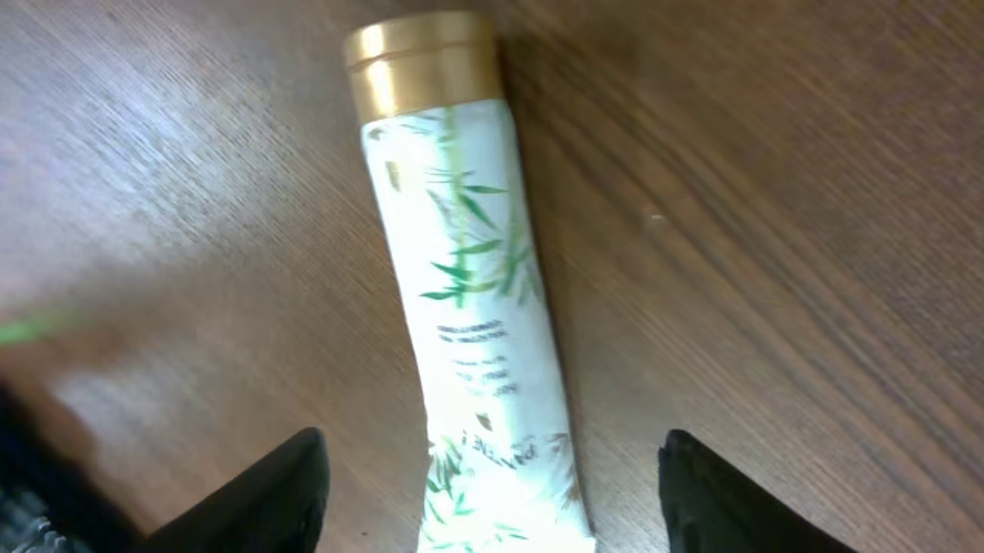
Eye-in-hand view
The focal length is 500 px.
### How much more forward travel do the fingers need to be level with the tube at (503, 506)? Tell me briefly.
Looking down the gripper's axis, the fingertips are behind the tube at (503, 506) by 5.8 centimetres.

